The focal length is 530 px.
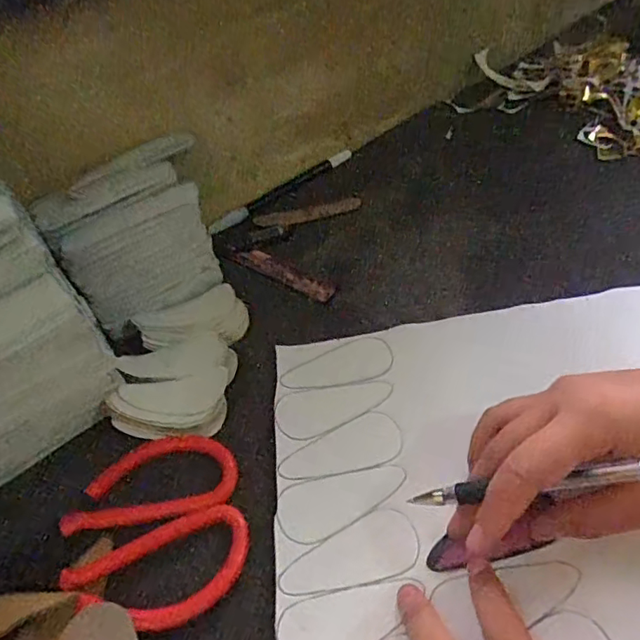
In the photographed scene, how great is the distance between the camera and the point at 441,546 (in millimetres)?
263

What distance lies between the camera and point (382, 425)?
30.8 cm

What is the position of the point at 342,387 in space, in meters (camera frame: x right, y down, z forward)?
(0.014, 0.042, 0.328)

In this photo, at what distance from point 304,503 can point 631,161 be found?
14.72 inches

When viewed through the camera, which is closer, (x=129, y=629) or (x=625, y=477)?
(x=625, y=477)

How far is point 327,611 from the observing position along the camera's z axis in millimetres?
249

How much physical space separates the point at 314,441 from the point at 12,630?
17.2 centimetres

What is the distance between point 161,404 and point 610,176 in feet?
1.287

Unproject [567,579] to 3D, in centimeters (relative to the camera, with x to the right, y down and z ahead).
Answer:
(11.6, 12.1, 24.8)

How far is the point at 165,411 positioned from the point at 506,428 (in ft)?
0.643

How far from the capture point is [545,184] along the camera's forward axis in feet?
1.482

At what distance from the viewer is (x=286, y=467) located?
296 mm

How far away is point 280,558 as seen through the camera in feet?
0.867

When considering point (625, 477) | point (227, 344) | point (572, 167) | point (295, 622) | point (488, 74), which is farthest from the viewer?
point (488, 74)

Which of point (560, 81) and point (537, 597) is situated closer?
point (537, 597)

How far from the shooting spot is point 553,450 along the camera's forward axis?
0.225 metres

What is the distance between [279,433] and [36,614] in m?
0.146

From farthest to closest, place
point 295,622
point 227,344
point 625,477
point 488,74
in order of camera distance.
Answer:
point 488,74 → point 227,344 → point 295,622 → point 625,477

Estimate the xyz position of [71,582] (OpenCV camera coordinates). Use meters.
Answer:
(-0.124, 0.131, 0.265)

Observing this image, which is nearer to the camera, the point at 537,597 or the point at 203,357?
the point at 537,597

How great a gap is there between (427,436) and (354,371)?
2.42 inches

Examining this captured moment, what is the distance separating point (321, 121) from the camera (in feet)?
1.486

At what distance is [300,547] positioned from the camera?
0.879 ft
